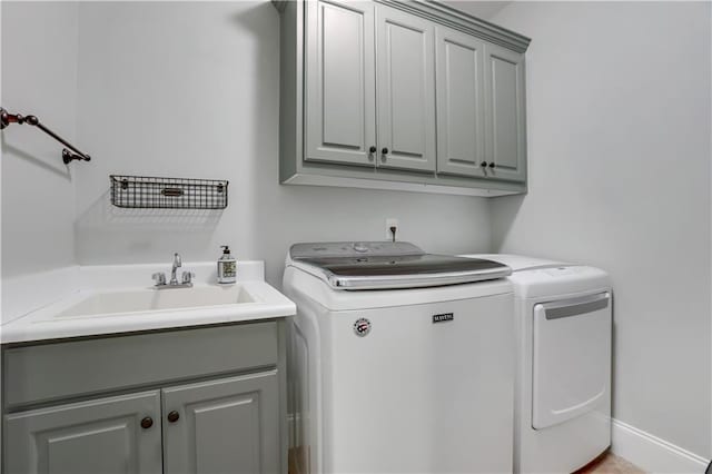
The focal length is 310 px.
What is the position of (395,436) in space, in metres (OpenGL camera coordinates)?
(0.13, -0.67, -1.04)

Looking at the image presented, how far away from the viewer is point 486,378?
1.19 metres

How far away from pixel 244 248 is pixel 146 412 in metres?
0.87

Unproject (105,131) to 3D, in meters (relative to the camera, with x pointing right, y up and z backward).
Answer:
(-1.14, 0.48, -1.40)

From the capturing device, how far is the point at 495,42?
75.6 inches

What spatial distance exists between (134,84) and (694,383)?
2852 millimetres

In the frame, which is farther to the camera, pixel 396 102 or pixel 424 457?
pixel 396 102

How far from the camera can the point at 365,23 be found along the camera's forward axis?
1.53 metres

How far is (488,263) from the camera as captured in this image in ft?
4.41

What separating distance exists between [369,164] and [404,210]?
60 cm

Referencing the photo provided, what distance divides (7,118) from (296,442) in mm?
1533

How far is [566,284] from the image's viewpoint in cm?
139

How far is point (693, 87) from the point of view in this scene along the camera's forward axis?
4.39 feet

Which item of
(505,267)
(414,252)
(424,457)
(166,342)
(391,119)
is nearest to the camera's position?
(166,342)

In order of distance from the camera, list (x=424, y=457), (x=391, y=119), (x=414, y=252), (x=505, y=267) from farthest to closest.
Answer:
(x=414, y=252)
(x=391, y=119)
(x=505, y=267)
(x=424, y=457)

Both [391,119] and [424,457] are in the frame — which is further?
[391,119]

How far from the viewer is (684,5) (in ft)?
4.48

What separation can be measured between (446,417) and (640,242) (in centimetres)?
129

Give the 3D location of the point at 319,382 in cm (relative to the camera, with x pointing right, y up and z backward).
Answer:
(-12, -49, -104)

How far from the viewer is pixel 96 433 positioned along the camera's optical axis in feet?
2.80

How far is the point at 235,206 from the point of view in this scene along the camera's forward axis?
5.33 ft

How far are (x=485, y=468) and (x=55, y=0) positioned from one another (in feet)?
7.95

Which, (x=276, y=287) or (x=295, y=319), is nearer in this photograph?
(x=295, y=319)
